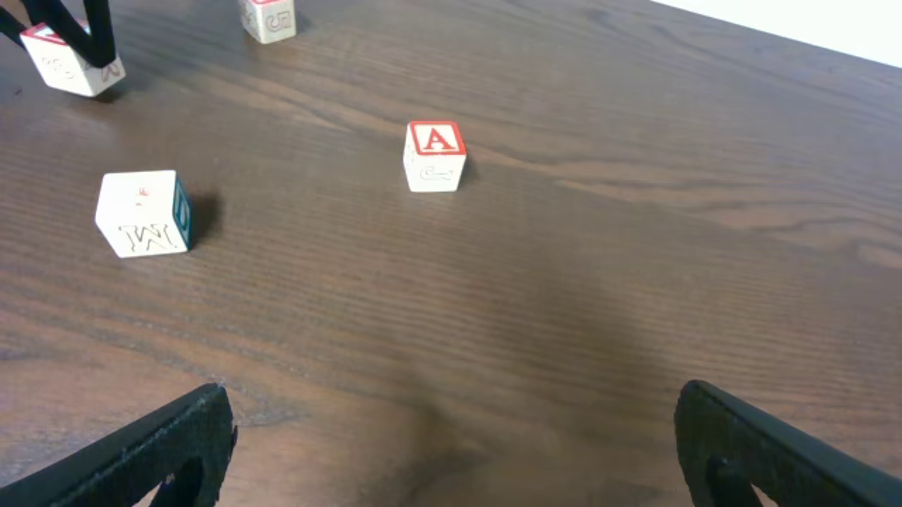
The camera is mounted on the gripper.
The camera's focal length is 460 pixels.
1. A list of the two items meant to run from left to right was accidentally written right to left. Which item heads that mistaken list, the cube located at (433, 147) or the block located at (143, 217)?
The cube.
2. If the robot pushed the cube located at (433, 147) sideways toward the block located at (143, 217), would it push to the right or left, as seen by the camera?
Left.
